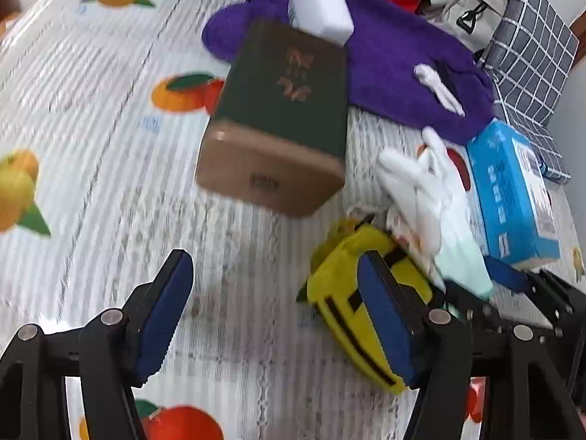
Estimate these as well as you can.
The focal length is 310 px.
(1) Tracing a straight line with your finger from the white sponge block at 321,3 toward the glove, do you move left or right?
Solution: right
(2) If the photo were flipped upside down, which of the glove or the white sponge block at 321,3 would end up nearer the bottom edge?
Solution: the white sponge block
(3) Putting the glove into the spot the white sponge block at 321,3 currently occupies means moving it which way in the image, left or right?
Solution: left
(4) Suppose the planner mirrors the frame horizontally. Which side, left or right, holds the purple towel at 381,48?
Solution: left
